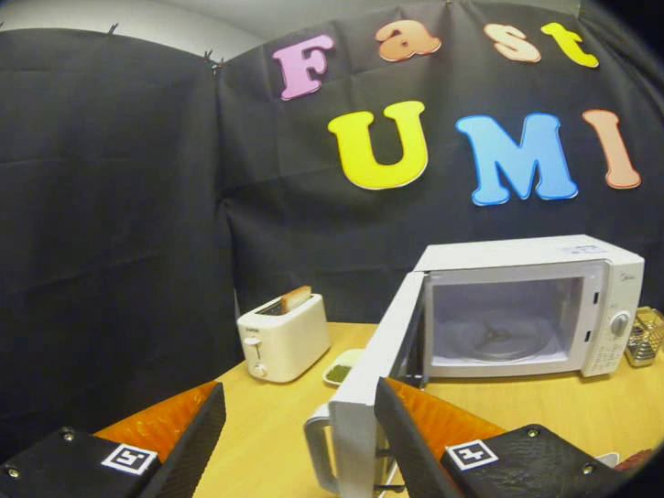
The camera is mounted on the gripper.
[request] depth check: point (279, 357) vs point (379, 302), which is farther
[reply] point (379, 302)
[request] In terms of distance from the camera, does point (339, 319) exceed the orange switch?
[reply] not visible
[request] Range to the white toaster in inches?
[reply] 21.1 in
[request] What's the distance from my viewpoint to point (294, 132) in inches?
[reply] 37.8 in
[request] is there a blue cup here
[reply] nope
